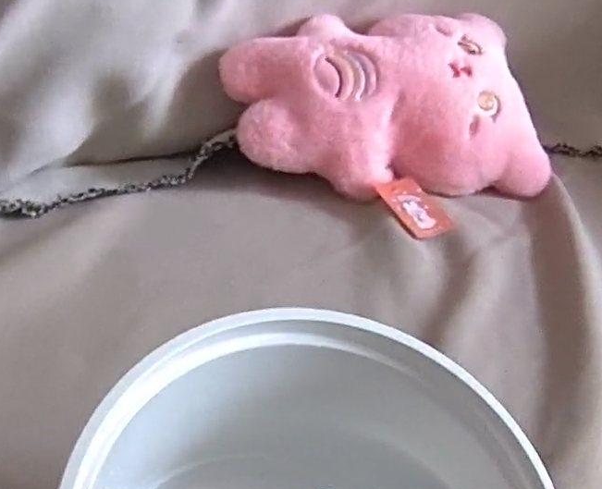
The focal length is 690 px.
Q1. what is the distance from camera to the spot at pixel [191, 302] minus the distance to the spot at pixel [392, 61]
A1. -84 millimeters

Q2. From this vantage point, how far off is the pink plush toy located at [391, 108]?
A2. 466 millimeters

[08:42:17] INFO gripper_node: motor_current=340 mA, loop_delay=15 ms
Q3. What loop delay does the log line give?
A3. 15 ms

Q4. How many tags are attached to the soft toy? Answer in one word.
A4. One

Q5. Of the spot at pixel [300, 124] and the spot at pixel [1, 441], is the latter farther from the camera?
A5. No

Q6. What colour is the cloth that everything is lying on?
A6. Greyish brown

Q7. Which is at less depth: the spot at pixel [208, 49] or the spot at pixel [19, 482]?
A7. The spot at pixel [19, 482]

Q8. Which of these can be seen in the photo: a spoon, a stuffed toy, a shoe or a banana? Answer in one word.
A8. Toy

